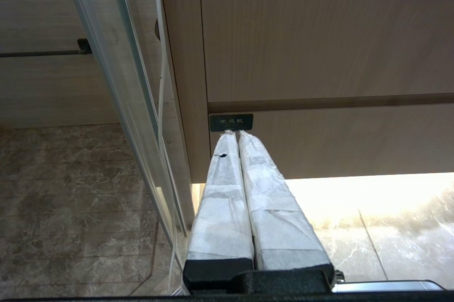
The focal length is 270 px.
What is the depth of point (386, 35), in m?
0.469
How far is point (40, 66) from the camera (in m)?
1.020
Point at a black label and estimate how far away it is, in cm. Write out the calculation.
Location: (231, 121)
Endpoints: (209, 123), (252, 122)
Size in pixels = √((252 - 209)² + (123 - 122)²) = 43 px
Actual size ≈ 10.1 cm
Depth = focal length · actual size / size in pixels = 270 · 10.1 / 43 = 63.4 cm
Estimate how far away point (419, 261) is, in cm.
84.0
